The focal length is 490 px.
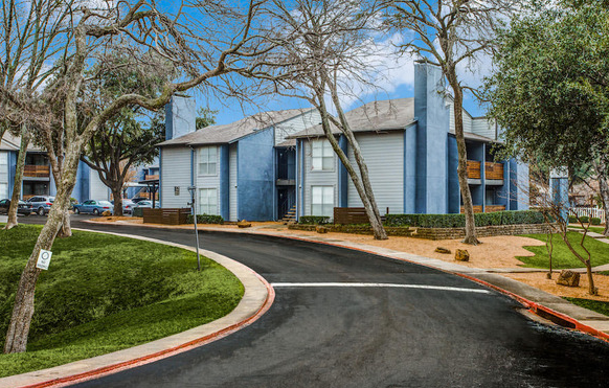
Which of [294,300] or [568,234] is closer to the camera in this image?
[294,300]

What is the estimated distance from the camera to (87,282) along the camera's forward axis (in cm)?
1704

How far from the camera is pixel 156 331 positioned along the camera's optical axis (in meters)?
10.0

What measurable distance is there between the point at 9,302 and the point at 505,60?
60.6ft

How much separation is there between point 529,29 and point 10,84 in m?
21.2

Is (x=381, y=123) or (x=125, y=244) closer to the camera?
(x=125, y=244)

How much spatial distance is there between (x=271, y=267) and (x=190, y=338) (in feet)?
28.0

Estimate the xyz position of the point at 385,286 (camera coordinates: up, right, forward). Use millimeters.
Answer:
(-2778, 2448, 14618)

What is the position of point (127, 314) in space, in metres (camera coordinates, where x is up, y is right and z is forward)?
(-3.25, -4.79, 13.18)

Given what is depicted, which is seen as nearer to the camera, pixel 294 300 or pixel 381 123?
pixel 294 300

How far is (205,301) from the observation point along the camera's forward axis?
40.9 ft

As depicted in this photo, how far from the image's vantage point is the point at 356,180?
2716cm

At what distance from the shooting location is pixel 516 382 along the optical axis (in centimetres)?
706

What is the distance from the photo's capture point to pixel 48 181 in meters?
54.2

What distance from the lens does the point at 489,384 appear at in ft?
22.7

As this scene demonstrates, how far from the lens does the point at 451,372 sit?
24.2 feet

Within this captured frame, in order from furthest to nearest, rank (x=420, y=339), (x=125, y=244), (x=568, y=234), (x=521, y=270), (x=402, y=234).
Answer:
(x=568, y=234)
(x=402, y=234)
(x=125, y=244)
(x=521, y=270)
(x=420, y=339)

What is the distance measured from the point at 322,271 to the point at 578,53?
1009 centimetres

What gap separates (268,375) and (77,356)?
11.4 feet

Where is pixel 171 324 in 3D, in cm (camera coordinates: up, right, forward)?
(-283, -288, 1054)

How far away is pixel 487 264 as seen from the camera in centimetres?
1994

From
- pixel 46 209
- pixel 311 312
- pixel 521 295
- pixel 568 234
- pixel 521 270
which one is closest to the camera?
pixel 311 312

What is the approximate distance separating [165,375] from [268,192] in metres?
30.9
